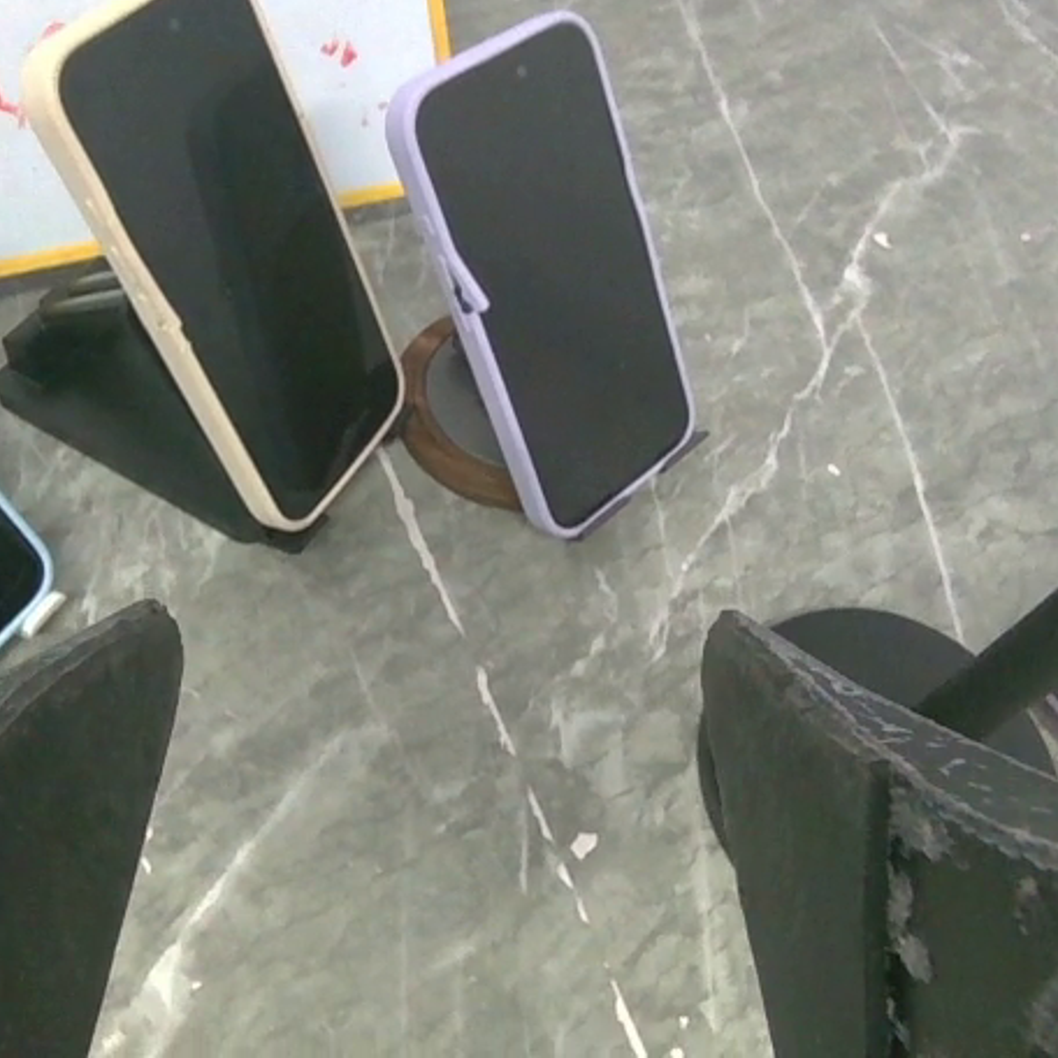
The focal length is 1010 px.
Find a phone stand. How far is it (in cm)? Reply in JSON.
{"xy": [82, 383], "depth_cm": 34.6}
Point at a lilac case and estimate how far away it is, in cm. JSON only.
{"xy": [418, 177], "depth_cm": 26.7}
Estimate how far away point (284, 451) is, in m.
0.301
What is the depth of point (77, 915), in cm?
11.2
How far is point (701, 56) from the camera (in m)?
0.520
